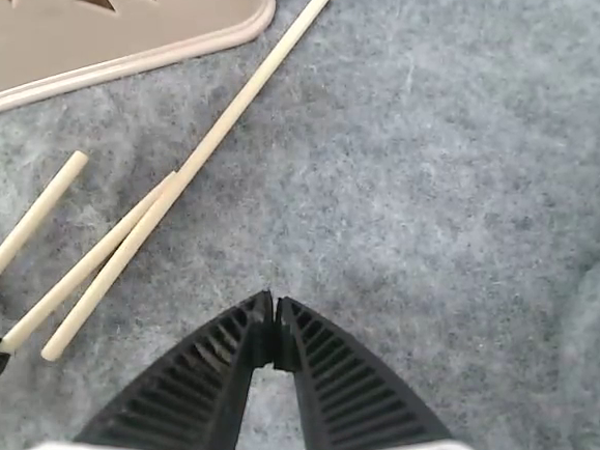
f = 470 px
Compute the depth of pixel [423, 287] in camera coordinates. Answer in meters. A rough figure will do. I'd estimate 0.15 m.
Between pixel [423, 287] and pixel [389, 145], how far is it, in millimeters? About 53 mm, straight-line.
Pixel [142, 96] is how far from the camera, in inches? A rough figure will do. 8 in.
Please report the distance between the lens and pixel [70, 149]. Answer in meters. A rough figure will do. 0.19 m or so.
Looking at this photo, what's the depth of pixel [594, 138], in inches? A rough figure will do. 6 in, roughly.
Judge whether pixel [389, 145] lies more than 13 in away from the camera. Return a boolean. False
